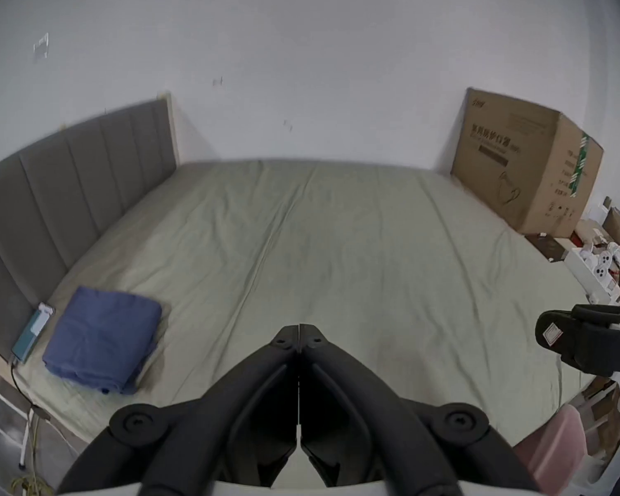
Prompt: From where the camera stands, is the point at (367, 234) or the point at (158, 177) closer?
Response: The point at (367, 234)

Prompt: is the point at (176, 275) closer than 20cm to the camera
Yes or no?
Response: No

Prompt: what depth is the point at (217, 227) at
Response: 60.1cm

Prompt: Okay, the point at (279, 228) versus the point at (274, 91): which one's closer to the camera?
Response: The point at (279, 228)

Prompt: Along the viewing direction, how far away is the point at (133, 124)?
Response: 62.3cm

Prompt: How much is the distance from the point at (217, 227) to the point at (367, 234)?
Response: 40.4cm

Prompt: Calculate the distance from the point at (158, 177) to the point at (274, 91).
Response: 65.1cm

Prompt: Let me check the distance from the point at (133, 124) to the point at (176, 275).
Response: 65.0cm

